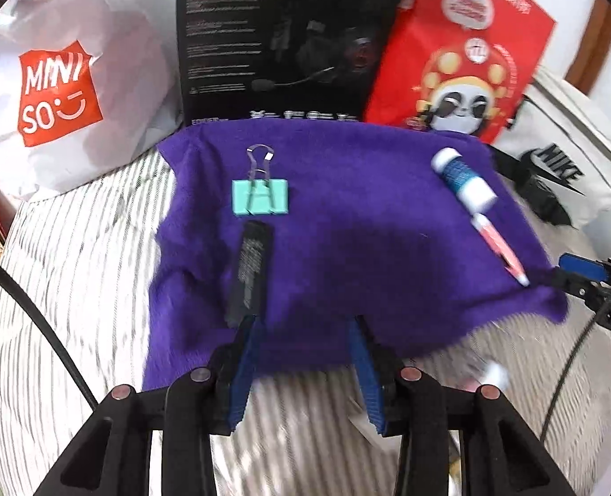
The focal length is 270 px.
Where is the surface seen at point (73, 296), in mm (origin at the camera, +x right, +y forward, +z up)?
(-183, 155, -37)

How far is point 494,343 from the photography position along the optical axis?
0.18 m

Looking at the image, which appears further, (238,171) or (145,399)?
(238,171)

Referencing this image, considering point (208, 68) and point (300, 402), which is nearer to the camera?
point (300, 402)

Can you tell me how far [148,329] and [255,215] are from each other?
118 millimetres

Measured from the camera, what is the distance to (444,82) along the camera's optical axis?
24.1 cm

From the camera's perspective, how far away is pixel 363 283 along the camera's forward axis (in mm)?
194

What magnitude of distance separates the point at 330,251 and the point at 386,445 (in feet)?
0.48

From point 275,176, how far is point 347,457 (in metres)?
0.23

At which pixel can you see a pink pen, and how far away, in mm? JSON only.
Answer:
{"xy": [498, 248], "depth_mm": 228}

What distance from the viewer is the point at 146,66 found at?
168 millimetres

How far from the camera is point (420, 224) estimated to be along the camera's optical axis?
23.6 centimetres

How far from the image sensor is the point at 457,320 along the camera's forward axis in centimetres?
18.8

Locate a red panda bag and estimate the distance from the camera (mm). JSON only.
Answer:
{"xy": [464, 55], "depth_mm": 211}

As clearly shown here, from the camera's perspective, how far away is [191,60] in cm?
19.6

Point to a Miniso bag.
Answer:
[56,95]

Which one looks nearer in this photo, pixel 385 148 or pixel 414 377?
pixel 414 377

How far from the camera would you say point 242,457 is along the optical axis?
124mm

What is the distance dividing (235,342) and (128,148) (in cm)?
23.4

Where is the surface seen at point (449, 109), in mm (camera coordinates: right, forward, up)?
(178, 272, 172)

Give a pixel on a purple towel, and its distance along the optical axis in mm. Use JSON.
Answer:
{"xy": [354, 233], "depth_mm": 218}

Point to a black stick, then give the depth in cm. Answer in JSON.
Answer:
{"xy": [249, 273], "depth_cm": 17.3}

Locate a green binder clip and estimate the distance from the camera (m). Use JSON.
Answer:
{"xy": [261, 195], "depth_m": 0.207}
